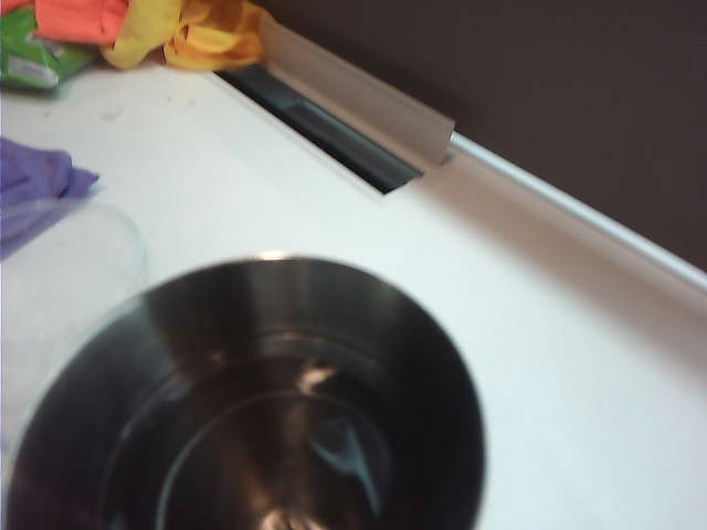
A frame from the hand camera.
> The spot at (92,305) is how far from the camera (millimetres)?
About 399 mm.
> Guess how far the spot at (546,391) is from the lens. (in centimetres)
37 cm.
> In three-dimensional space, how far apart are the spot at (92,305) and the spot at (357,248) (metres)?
~0.22 m
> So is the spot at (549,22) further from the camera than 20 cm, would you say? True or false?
true
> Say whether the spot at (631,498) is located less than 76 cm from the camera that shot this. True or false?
true
